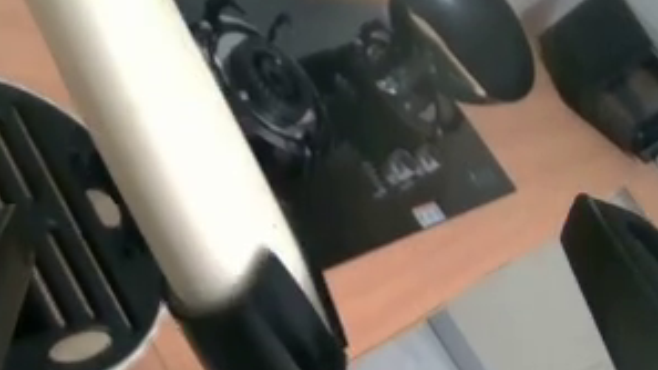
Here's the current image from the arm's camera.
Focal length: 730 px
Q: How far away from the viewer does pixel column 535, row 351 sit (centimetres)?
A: around 214.6 cm
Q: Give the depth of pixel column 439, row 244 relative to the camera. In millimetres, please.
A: around 947 mm
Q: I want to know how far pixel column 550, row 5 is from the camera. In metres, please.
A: around 2.061 m
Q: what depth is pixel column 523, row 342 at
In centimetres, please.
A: around 216.2 cm
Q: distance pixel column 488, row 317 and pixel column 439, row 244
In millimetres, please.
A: around 1343 mm
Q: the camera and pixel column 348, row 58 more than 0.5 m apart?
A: yes
